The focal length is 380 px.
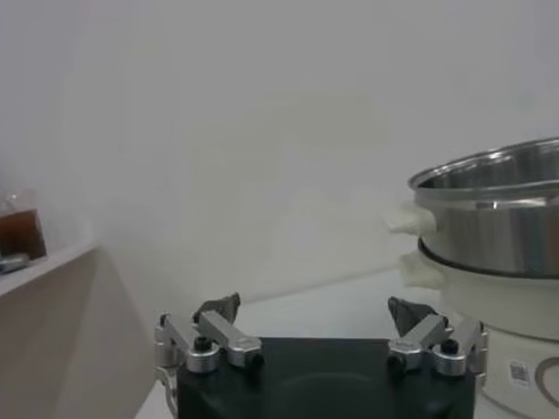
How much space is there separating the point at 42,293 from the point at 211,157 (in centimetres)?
44.6

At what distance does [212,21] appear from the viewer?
669 millimetres

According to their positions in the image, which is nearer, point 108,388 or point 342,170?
point 342,170

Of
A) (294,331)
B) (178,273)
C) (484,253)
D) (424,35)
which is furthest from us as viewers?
(178,273)

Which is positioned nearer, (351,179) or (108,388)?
(351,179)

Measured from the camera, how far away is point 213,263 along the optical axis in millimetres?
739

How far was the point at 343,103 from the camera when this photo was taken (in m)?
0.681

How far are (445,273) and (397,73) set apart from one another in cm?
45.0

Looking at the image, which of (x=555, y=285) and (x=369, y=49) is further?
(x=369, y=49)

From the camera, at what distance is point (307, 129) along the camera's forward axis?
2.263 feet

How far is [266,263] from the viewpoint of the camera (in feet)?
2.401

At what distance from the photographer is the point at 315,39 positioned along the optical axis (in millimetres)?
667

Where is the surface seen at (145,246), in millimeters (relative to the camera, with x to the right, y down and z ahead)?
(-260, 72, 744)

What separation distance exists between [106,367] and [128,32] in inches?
25.92

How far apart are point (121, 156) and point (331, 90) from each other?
408 millimetres

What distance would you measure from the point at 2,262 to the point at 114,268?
186mm

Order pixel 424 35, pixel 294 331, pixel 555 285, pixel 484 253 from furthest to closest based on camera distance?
pixel 424 35 → pixel 294 331 → pixel 484 253 → pixel 555 285

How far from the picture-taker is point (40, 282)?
77.4 cm

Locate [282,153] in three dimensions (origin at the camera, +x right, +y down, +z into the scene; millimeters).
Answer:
(8, -104, 698)

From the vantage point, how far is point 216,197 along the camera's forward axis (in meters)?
0.718

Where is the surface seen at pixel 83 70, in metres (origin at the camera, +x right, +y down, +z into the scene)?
(-0.351, -0.251, 0.696)

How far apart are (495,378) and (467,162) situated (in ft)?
0.819

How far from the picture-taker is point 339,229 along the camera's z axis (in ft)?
2.345
